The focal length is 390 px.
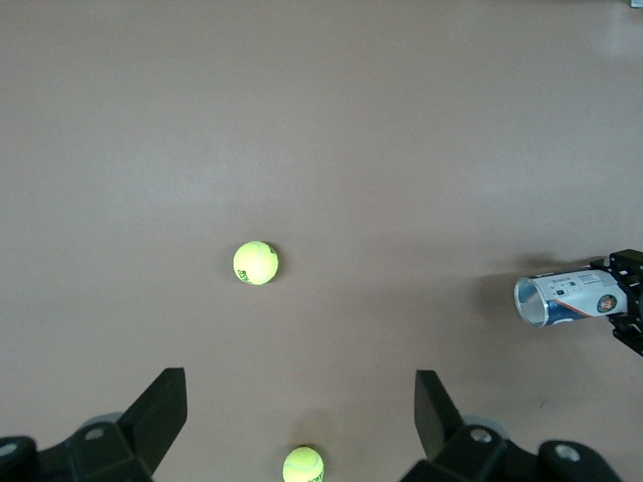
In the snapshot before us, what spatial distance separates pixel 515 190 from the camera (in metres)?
0.630

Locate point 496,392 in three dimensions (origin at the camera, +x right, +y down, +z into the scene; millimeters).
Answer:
(294, 251, 661)

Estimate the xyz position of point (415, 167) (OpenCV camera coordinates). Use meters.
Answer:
(0.146, -0.126, 0.626)

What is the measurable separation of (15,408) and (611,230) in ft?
3.439

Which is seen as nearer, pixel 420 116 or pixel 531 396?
pixel 420 116

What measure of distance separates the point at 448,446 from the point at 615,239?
69.9cm

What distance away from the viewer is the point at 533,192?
63.0 cm

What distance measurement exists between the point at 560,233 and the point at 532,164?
0.123 meters

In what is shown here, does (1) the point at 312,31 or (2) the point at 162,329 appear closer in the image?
(1) the point at 312,31

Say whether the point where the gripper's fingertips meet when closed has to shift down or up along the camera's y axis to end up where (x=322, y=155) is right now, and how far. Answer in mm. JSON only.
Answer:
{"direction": "up", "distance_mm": 207}

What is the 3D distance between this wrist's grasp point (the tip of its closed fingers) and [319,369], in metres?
0.515

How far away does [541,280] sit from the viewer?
1.806ft

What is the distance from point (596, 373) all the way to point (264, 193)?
63.7 centimetres

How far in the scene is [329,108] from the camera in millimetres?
618

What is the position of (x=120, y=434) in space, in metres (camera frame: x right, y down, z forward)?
(-0.057, 0.053, 0.108)

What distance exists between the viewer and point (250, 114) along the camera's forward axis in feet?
2.030

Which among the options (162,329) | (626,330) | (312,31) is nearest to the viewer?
(626,330)

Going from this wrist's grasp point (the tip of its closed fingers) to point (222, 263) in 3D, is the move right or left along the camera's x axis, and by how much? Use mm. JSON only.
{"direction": "left", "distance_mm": 158}

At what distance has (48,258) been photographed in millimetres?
639

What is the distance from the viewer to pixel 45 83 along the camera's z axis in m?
0.614

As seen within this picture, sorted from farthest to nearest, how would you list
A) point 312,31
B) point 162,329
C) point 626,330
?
point 162,329 > point 312,31 > point 626,330

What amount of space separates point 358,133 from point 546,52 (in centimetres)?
32.3

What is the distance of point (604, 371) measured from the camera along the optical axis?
2.159 ft

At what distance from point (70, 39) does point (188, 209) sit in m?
0.320

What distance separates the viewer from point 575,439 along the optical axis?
67.0 cm

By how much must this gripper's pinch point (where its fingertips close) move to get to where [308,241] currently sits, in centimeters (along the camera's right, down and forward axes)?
(-1.5, -6.9, 47.3)

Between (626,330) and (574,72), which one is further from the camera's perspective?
(574,72)
